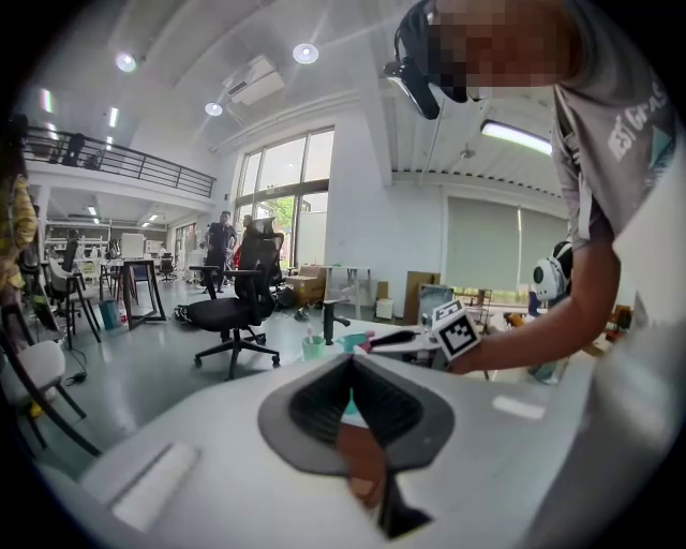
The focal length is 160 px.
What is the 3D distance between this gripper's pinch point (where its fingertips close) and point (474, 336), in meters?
0.225

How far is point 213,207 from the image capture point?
14.345 ft

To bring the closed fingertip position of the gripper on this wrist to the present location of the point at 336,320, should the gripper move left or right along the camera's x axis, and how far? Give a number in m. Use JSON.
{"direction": "left", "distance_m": 0.051}

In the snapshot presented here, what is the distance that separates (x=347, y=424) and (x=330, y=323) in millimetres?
365

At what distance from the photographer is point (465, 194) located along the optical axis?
2617 mm

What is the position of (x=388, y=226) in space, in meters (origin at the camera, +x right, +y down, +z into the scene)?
(0.806, -0.924, 3.025)

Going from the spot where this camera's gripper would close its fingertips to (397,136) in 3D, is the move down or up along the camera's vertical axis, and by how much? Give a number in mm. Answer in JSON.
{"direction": "up", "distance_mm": 2007}

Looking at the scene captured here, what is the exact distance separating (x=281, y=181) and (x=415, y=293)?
443.1cm

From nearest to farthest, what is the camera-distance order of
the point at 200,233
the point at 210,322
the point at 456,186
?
the point at 210,322, the point at 456,186, the point at 200,233

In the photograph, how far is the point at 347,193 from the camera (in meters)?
3.158

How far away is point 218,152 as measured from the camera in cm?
408.6

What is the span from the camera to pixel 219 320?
77.2cm

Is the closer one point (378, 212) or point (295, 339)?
point (295, 339)

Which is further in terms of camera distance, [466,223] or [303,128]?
[303,128]

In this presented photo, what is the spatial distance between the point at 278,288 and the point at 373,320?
181.9 cm

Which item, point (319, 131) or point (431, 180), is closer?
point (431, 180)

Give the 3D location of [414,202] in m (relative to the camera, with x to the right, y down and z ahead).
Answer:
(1.305, -1.405, 2.867)

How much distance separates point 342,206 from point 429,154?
73.68 inches

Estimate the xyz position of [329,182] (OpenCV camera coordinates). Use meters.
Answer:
(-0.379, -1.990, 3.235)

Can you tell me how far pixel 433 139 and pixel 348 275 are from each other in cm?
231.2

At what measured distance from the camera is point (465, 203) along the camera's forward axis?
8.759 ft

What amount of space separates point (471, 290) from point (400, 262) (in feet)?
5.189

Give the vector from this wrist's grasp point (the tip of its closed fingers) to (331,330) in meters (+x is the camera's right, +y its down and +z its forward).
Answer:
(-0.070, 0.176, 0.523)

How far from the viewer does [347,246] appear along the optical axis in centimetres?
324.2

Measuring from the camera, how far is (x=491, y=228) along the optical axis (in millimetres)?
2581

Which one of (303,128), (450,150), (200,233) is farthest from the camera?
(200,233)

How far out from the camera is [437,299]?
2.396 metres
